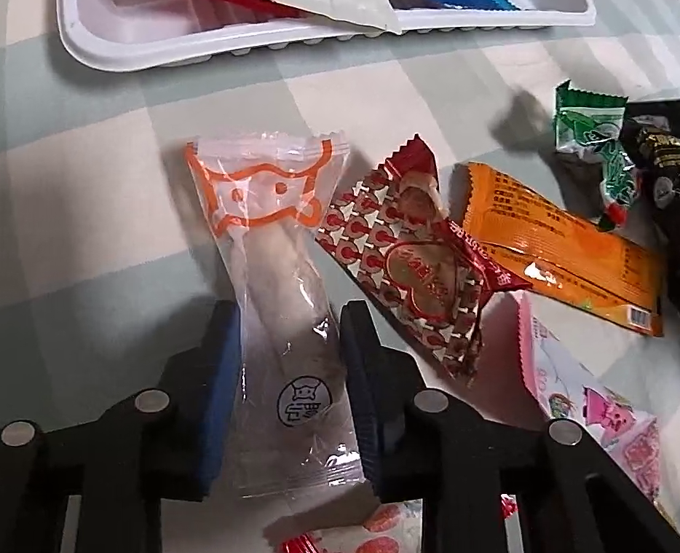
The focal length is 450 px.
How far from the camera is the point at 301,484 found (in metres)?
0.12

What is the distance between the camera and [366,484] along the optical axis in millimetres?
126

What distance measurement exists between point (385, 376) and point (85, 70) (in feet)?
0.47

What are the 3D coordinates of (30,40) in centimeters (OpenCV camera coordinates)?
(-12.0, -8.8, 12.7)

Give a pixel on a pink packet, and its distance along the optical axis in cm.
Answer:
(581, 390), 12.9 cm

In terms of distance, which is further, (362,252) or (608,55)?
(608,55)

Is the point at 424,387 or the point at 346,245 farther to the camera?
the point at 346,245

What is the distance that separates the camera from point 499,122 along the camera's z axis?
180 mm

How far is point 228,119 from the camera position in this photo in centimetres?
14.3

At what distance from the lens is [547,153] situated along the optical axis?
185 millimetres

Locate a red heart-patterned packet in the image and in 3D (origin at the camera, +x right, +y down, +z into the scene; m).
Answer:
(405, 266), at (0.020, -0.003, 0.134)

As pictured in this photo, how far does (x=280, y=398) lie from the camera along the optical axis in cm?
11.8

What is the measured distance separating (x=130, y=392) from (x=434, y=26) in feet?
0.54

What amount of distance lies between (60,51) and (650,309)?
276 mm

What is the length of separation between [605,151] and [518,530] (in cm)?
15.3

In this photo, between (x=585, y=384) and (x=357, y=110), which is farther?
(x=357, y=110)

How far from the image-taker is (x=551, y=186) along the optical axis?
0.18m

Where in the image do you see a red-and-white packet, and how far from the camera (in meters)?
(362, 550), 0.108 meters

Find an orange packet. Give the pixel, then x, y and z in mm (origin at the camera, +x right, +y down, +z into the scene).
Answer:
[558, 245], at (83, -9, 157)

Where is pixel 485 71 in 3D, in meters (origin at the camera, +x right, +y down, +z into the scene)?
(0.071, -0.093, 0.188)

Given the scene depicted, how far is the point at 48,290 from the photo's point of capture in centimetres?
11.2

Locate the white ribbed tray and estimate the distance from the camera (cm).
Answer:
[84, 25], 10.9 cm
